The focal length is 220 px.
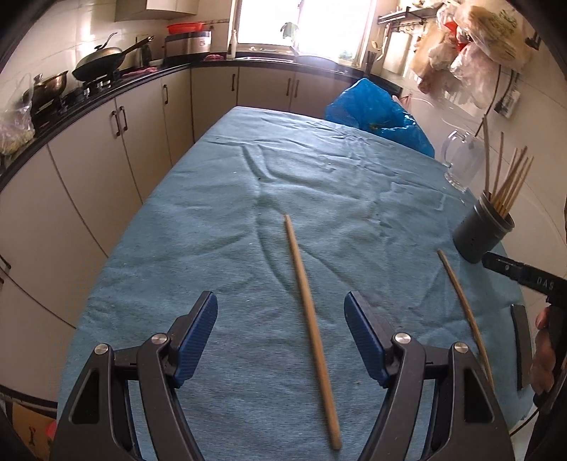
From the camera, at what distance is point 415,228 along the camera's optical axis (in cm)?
28.5

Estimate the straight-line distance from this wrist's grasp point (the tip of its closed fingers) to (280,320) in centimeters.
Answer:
5.7

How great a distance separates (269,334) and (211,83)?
158.6 centimetres

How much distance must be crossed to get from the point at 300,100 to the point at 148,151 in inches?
39.41

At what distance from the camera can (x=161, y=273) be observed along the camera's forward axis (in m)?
0.181

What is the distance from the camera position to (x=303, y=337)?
6.61 inches

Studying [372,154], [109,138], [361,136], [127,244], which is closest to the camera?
[127,244]

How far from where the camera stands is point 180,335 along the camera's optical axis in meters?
0.075

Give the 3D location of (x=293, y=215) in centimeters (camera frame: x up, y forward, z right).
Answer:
(2.7, 26.0, 1.4)

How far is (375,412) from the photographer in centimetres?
12.5

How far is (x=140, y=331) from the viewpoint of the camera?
14.2 cm

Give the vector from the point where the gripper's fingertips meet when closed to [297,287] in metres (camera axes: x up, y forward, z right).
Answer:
(-0.012, 0.068, 0.015)

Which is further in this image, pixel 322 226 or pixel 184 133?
pixel 184 133

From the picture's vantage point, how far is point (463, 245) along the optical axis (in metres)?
0.261

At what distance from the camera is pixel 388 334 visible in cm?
7.6

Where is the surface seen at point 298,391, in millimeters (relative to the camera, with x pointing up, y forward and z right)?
(-118, 137, 13)

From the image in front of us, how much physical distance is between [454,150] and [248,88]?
1284 millimetres

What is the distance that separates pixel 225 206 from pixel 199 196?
40mm

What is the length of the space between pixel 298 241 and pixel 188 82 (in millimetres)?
1544

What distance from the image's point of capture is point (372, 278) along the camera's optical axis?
217mm

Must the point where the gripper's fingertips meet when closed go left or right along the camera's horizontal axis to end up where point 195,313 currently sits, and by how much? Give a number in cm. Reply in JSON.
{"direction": "left", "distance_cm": 3.9}

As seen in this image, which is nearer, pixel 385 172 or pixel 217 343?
pixel 217 343

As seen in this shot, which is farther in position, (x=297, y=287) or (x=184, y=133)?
(x=184, y=133)

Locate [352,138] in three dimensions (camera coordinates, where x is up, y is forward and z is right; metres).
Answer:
(0.232, 0.459, 0.167)

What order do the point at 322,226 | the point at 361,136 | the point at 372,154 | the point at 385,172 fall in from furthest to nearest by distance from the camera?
1. the point at 361,136
2. the point at 372,154
3. the point at 385,172
4. the point at 322,226

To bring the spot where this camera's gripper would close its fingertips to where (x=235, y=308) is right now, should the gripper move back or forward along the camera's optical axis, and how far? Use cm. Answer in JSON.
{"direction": "forward", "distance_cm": 4.5}

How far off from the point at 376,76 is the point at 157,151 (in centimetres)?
178.8
